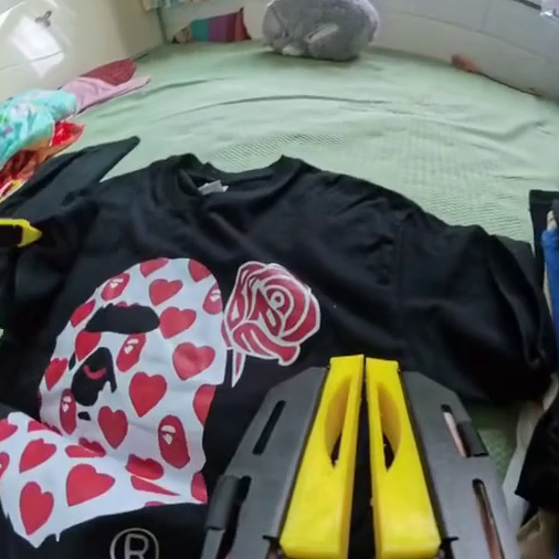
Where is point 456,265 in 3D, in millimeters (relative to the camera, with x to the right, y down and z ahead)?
(183, -23, 293)

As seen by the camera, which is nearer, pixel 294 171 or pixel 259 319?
pixel 259 319

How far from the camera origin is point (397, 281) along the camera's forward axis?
0.936ft

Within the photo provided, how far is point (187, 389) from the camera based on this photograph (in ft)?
0.819

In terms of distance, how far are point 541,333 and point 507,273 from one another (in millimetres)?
95

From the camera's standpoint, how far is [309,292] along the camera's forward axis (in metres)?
0.284

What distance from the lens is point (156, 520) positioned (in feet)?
0.540

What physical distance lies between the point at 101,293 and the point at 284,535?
37.1 centimetres

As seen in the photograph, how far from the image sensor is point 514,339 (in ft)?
0.637

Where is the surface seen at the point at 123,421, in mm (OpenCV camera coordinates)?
(-149, 115, 248)

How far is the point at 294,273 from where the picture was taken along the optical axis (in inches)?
12.15

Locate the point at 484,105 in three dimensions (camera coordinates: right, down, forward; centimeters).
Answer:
(53.5, -55.5, 72.2)

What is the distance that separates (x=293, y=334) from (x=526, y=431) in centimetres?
21.7

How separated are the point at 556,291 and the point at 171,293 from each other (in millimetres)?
368

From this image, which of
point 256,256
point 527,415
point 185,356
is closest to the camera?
point 527,415

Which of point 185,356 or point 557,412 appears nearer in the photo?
point 557,412

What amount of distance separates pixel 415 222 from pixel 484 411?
0.220 meters

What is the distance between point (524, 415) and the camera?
17.9 cm

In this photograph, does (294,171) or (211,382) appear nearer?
(211,382)

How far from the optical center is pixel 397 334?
24.7cm

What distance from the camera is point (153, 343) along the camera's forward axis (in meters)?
0.287

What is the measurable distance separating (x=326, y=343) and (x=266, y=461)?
0.188m

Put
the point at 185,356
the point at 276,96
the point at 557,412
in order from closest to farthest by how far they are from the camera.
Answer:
the point at 557,412 < the point at 185,356 < the point at 276,96
